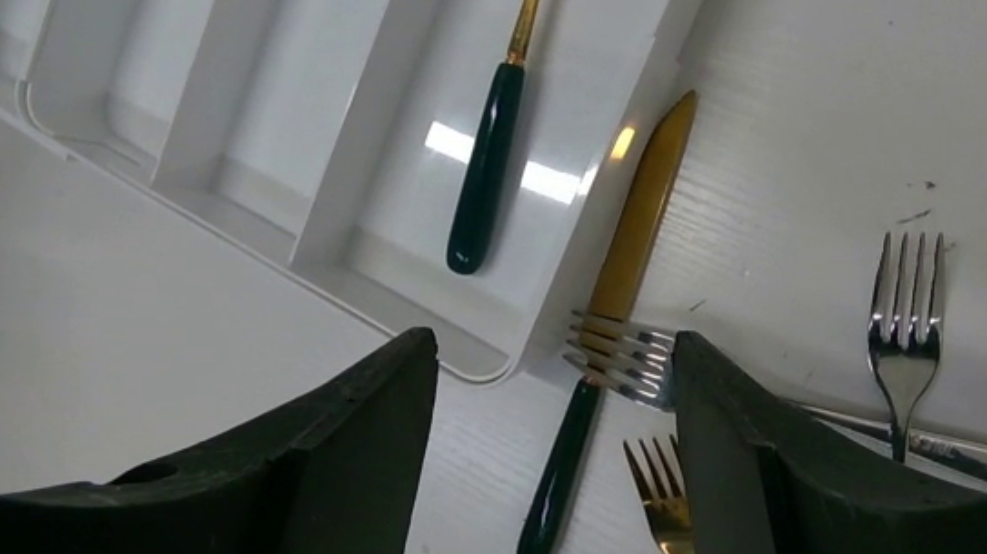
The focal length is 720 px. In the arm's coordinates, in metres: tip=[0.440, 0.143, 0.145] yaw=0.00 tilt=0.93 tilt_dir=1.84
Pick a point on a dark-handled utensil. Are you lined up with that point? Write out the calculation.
Dark-handled utensil: pixel (622, 273)
Going straight down, the gripper lands at: (677, 308)
Error right in the image ~ -0.021 m
Error up in the image ~ 0.013 m
Image right, in the arm's axes = (cos(yaw), sin(yaw)) = (cos(0.00), sin(0.00)) = (1.000, 0.000)
Image up, in the arm's axes = (-sin(yaw), cos(yaw)) = (0.000, 1.000)
Move = error right * image right + error up * image up = -0.021 * (1.000, 0.000) + 0.013 * (0.000, 1.000) = (-0.021, 0.013) m
New position = tip + move = (0.440, 0.143) + (-0.021, 0.013) = (0.419, 0.156) m
Length of the move = sqrt((-0.021)**2 + 0.013**2) = 0.025 m
Lined up (within 0.02 m)? 0.025 >= 0.02, so no
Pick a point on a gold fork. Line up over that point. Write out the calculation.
Gold fork: pixel (666, 505)
Going straight down, the gripper lands at: (677, 308)
Error right in the image ~ -0.005 m
Error up in the image ~ -0.075 m
Image right, in the arm's axes = (cos(yaw), sin(yaw)) = (cos(0.00), sin(0.00)) = (1.000, 0.000)
Image up, in the arm's axes = (-sin(yaw), cos(yaw)) = (0.000, 1.000)
Move = error right * image right + error up * image up = -0.005 * (1.000, 0.000) + (-0.075) * (0.000, 1.000) = (-0.005, -0.075) m
New position = tip + move = (0.440, 0.143) + (-0.005, -0.075) = (0.435, 0.068) m
Length of the move = sqrt((-0.005)**2 + (-0.075)**2) = 0.075 m
Already lined up (within 0.02 m)? 0.075 >= 0.02, so no
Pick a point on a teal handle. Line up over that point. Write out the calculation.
Teal handle: pixel (480, 197)
Going straight down, the gripper lands at: (677, 308)
Error right in the image ~ -0.073 m
Error up in the image ~ 0.042 m
Image right, in the arm's axes = (cos(yaw), sin(yaw)) = (cos(0.00), sin(0.00)) = (1.000, 0.000)
Image up, in the arm's axes = (-sin(yaw), cos(yaw)) = (0.000, 1.000)
Move = error right * image right + error up * image up = -0.073 * (1.000, 0.000) + 0.042 * (0.000, 1.000) = (-0.073, 0.042) m
New position = tip + move = (0.440, 0.143) + (-0.073, 0.042) = (0.367, 0.185) m
Length of the move = sqrt((-0.073)**2 + 0.042**2) = 0.084 m
Already lined up (within 0.02 m)? 0.084 >= 0.02, so no
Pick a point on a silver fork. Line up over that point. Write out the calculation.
Silver fork: pixel (904, 331)
Going straight down, the gripper lands at: (677, 308)
Error right in the image ~ 0.078 m
Error up in the image ~ -0.006 m
Image right, in the arm's axes = (cos(yaw), sin(yaw)) = (cos(0.00), sin(0.00)) = (1.000, 0.000)
Image up, in the arm's axes = (-sin(yaw), cos(yaw)) = (0.000, 1.000)
Move = error right * image right + error up * image up = 0.078 * (1.000, 0.000) + (-0.006) * (0.000, 1.000) = (0.078, -0.006) m
New position = tip + move = (0.440, 0.143) + (0.078, -0.006) = (0.518, 0.137) m
Length of the move = sqrt(0.078**2 + (-0.006)**2) = 0.078 m
Already lined up (within 0.02 m)? 0.078 >= 0.02, so no
